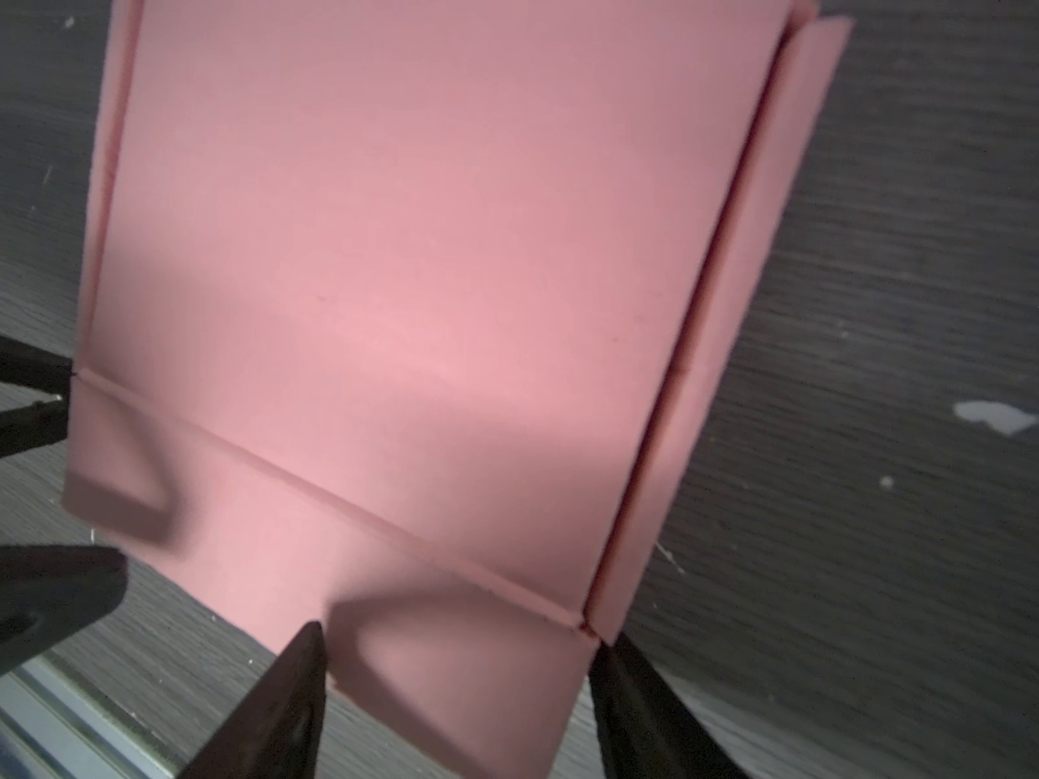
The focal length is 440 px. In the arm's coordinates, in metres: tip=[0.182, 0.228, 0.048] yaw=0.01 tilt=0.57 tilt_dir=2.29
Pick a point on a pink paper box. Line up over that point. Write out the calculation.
Pink paper box: at (433, 220)
Where the gripper would land: (454, 642)
Error right in the image ≈ 0.000 m
Error up in the image ≈ 0.082 m
Image right, in the arm's axes = (cos(yaw), sin(yaw)) = (cos(0.01), sin(0.01)) = (1.000, 0.010)
Image up, in the arm's axes = (-sin(yaw), cos(yaw)) = (-0.010, 1.000)
Move = error right × image right + error up × image up = 0.000 × (1.000, 0.010) + 0.082 × (-0.010, 1.000) = (-0.001, 0.082) m
Target = tip + move = (0.182, 0.228) + (-0.001, 0.082) = (0.181, 0.310) m
Distance to move = √((-0.001)² + 0.082²) = 0.082 m
Lined up before the move (within 0.02 m)? 0.082 ≥ 0.02, so no
